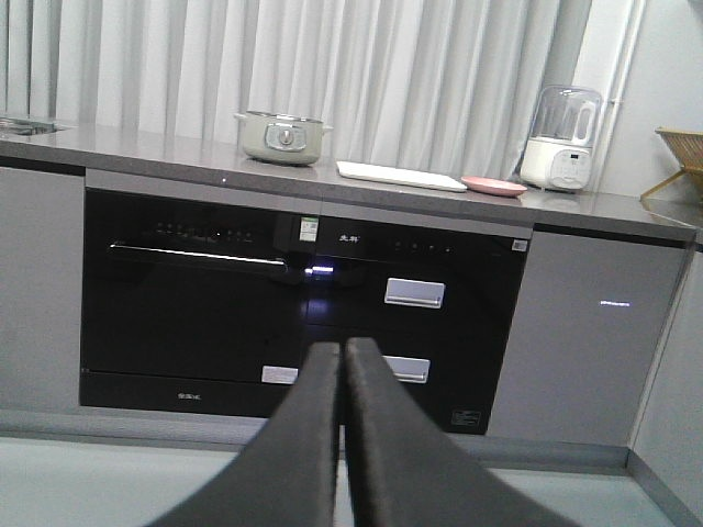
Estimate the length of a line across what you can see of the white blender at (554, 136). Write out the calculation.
Physical size ≈ 22.1 cm
Edges: (530, 133), (593, 143)
Size in the image = √((593 - 530)² + (143 - 133)²) = 64 px
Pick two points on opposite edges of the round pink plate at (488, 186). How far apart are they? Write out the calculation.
Physical size ≈ 17.3 cm
Edges: (464, 182), (524, 192)
Size in the image = √((524 - 464)² + (192 - 182)²) = 61 px
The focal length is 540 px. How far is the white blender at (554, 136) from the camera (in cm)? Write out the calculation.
Distance from the camera = focal length · physical size / size in the image = 540 · 22.1 / 64 = 186.5 cm
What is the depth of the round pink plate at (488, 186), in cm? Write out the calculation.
Distance from the camera = focal length · physical size / size in the image = 540 · 17.3 / 61 = 153.1 cm
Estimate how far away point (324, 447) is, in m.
0.08
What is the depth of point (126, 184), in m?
1.36
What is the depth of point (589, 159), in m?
1.90
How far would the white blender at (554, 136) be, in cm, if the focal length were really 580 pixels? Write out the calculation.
Distance from the camera = focal length · physical size / size in the image = 580 · 22.1 / 64 = 200.3 cm
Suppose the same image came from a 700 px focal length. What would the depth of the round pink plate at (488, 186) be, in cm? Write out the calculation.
Distance from the camera = focal length · physical size / size in the image = 700 · 17.3 / 61 = 198.5 cm
